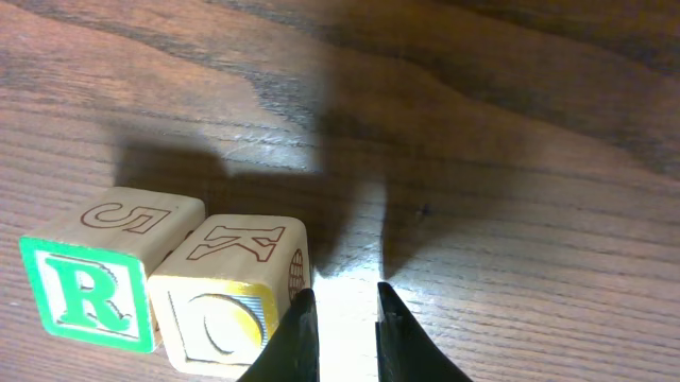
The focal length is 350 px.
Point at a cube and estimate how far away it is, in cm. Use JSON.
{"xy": [92, 255], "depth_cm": 7.6}
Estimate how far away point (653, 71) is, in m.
0.07
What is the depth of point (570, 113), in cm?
8.0
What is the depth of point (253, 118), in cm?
9.0
